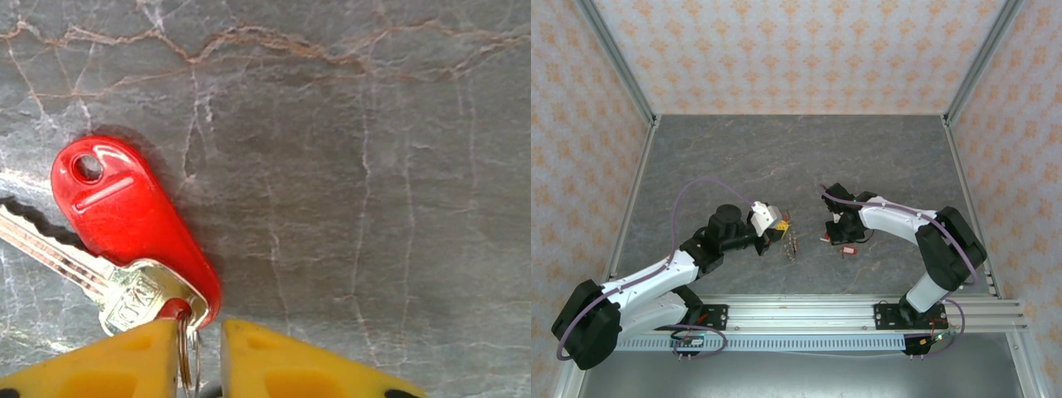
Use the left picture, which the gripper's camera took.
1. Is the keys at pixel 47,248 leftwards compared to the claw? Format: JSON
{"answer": true}
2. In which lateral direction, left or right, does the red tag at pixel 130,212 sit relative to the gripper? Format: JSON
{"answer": "left"}
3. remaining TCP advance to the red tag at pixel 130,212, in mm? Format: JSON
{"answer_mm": 13}
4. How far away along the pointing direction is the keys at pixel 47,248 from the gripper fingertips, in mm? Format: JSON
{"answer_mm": 15}
